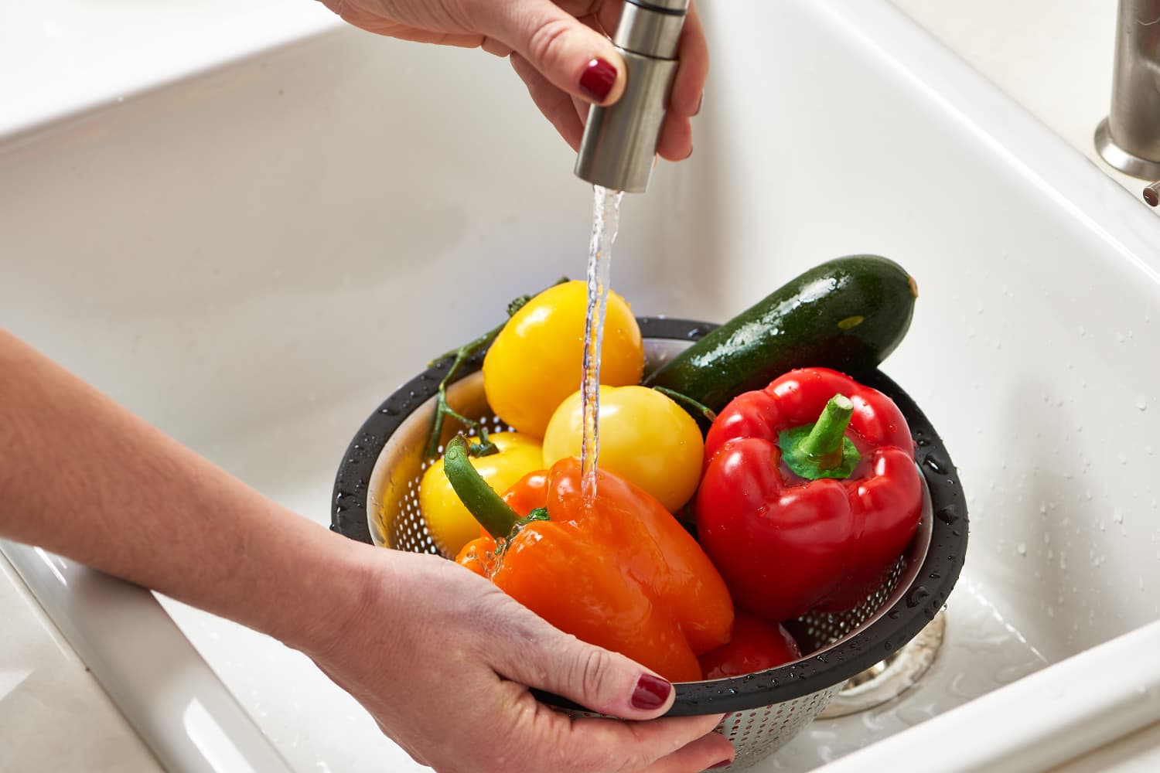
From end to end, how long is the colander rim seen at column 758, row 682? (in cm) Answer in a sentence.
The longest measurement of the colander rim seen at column 758, row 682 is around 22.3 centimetres.
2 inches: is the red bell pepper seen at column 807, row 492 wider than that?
Yes.
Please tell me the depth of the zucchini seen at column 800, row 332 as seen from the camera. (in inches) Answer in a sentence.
From the lens, the zucchini seen at column 800, row 332 is about 28.0 inches away.
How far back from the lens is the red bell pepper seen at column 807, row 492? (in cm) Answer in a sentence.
From the lens, the red bell pepper seen at column 807, row 492 is about 65.4 centimetres away.
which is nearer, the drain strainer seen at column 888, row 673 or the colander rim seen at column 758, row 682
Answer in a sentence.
In this photo, of the drain strainer seen at column 888, row 673 and the colander rim seen at column 758, row 682, the one closer to the camera is the colander rim.
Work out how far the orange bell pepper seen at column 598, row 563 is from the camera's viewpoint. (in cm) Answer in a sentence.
The camera is separated from the orange bell pepper seen at column 598, row 563 by 63.2 centimetres.
